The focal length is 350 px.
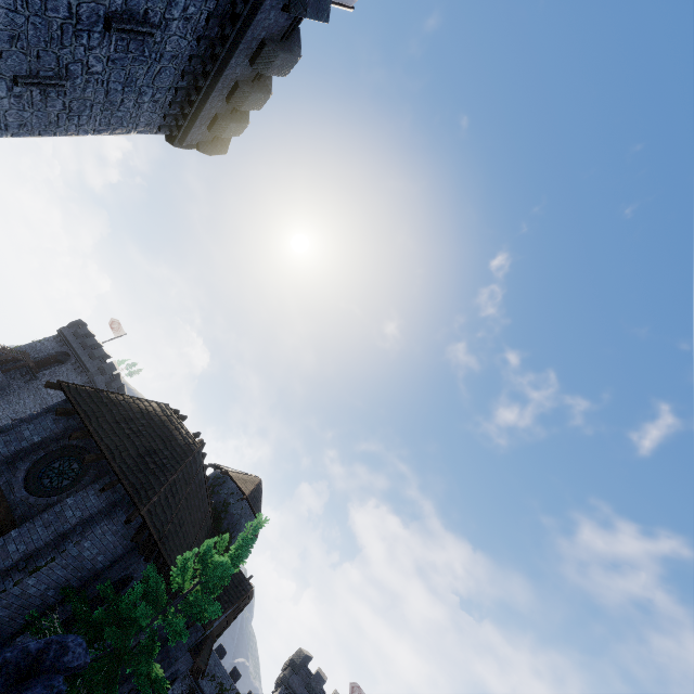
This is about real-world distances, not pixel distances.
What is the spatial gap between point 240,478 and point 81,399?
567 inches

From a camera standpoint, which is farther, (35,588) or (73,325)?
(73,325)

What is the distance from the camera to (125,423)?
14570 millimetres

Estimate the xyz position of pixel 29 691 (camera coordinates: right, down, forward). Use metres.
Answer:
(-8.01, 8.69, 8.76)

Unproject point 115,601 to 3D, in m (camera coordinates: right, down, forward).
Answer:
(-7.90, 8.68, 11.84)

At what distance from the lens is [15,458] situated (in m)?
12.6

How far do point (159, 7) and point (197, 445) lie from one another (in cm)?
1626

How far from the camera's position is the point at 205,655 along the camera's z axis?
68.9ft

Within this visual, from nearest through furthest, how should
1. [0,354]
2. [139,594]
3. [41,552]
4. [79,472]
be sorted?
1. [41,552]
2. [139,594]
3. [79,472]
4. [0,354]

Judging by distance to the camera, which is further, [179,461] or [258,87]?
[258,87]

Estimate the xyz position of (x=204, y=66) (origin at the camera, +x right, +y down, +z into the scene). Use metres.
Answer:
(-5.88, -11.56, 14.30)

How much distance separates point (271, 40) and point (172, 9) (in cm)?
376

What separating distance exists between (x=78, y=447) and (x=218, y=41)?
54.7ft

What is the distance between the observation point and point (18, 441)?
12750 millimetres

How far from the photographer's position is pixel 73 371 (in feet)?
148

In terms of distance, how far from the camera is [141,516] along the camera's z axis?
1197 centimetres

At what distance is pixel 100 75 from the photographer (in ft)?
43.0

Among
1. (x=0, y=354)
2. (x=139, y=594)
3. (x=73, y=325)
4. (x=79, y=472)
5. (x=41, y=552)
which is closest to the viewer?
(x=41, y=552)

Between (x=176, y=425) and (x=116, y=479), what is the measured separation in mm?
3965

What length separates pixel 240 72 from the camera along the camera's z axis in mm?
15156

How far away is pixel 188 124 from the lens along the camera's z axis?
17.7 meters

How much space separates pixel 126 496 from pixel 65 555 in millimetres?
2173
